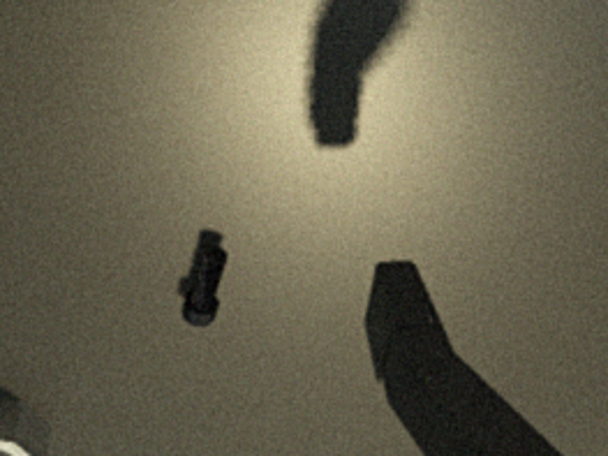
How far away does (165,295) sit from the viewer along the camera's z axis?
0.182m

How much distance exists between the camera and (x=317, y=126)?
5.90 inches

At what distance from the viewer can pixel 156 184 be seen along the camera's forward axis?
0.156 meters

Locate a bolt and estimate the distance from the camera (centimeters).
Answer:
(202, 297), 17.3 centimeters

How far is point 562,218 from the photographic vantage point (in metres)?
0.181
